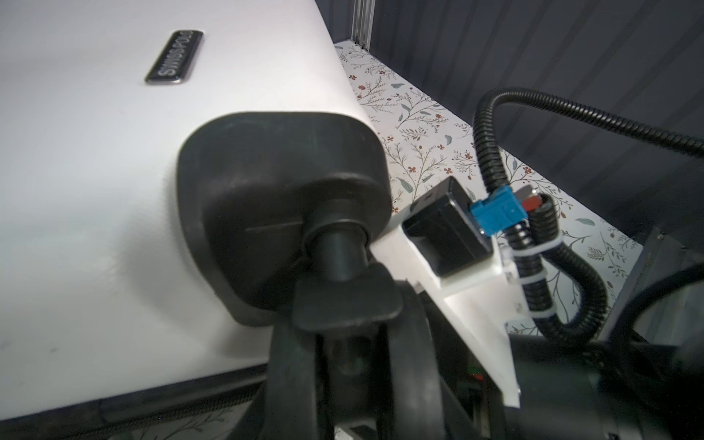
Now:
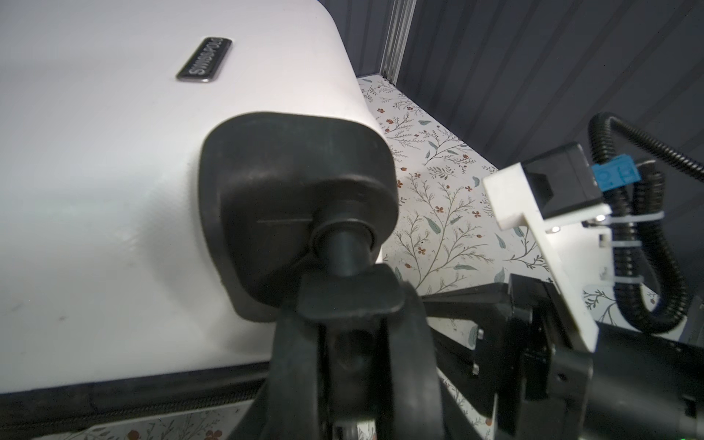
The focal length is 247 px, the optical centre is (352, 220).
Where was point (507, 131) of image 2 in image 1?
[479, 87]
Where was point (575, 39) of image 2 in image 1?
out of view
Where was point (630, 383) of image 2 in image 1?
moved
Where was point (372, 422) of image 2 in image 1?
moved
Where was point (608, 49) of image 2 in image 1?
out of view
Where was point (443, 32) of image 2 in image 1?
out of view
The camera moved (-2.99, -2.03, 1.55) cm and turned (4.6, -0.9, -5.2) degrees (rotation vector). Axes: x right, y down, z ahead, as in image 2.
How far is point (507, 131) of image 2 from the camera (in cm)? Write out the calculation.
In image 1: (479, 87)
Lens distortion: small, but non-square pixels can throw off triangulation
Estimated depth ≈ 50.7 cm
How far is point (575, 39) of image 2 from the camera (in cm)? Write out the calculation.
In image 1: out of view, so can't triangulate
Estimated depth ≈ 37.8 cm
